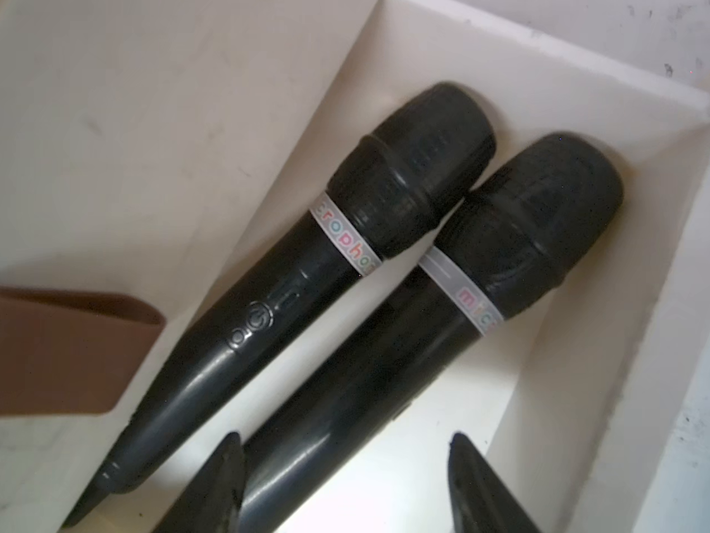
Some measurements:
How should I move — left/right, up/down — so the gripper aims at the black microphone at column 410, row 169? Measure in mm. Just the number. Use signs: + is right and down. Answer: (+24, -48)
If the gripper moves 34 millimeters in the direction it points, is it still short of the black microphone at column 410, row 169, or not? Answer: yes
